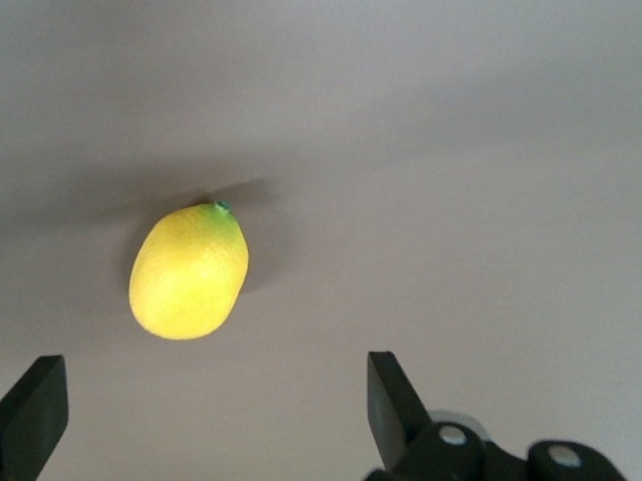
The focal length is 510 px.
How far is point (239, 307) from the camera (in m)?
0.35
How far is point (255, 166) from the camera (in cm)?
30.5
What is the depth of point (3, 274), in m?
0.33
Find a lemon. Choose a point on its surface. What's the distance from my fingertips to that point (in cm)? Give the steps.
Where the fingertips would meet: pixel (218, 360), depth ≈ 16.4 cm
Lemon: pixel (190, 272), depth ≈ 26.9 cm
Forward = object depth − fingertip depth = 26.9 − 16.4 = 10.5 cm
Right of the fingertips ≈ -2.2 cm
Down from the fingertips ≈ -0.8 cm
Straight-line distance = √(forward² + right² + down²) = √(10.5² + (-2.2)² + (-0.8)²) = 10.8 cm
